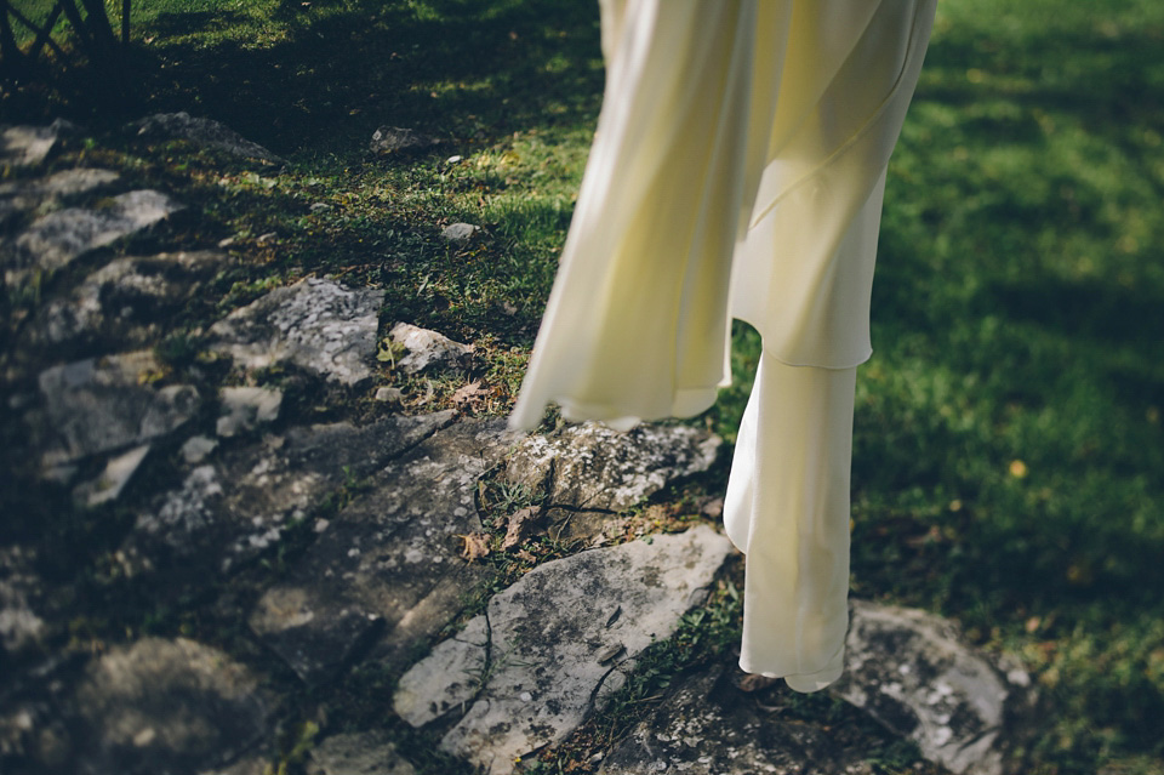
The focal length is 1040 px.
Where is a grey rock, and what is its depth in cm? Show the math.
Location: (263, 491)
Edge pixels: (125, 554), (450, 411)
Size in pixels = sqrt((450 - 125)**2 + (554 - 411)**2) = 355 px
Actual size ~ 50.0 cm
Distance from the camera = focal length * actual size / size in pixels = 1040 * 50.0 / 355 = 146.5 cm
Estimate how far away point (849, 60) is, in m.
1.42
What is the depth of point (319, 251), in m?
1.56
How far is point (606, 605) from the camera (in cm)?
172.0
